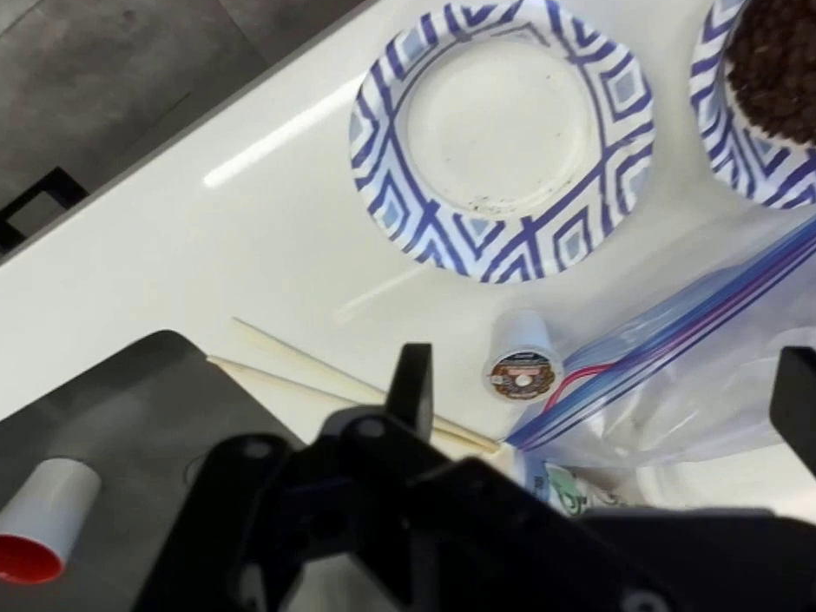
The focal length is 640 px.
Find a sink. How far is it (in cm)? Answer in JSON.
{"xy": [156, 408], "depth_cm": 71.1}
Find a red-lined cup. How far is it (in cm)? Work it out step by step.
Location: (39, 516)
Edges: (11, 499), (73, 551)
Span in the image = sqrt((73 - 11)^2 + (551 - 499)^2) = 81 px
Physical span: about 9.0 cm
Depth = focal length * physical span / span in the image = 640 * 9.0 / 81 = 71.1 cm
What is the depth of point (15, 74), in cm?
114.3
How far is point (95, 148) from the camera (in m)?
1.224
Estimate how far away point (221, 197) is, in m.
0.370
